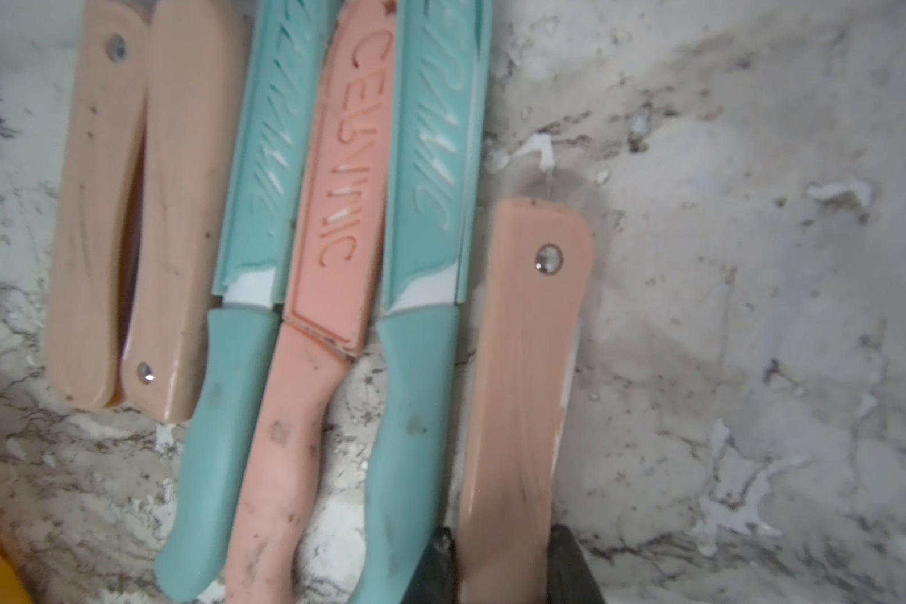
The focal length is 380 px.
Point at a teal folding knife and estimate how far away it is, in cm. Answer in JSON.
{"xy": [444, 24], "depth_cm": 7.6}
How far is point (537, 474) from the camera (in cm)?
7.9
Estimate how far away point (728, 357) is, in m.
0.08
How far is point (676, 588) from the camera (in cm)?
9.4
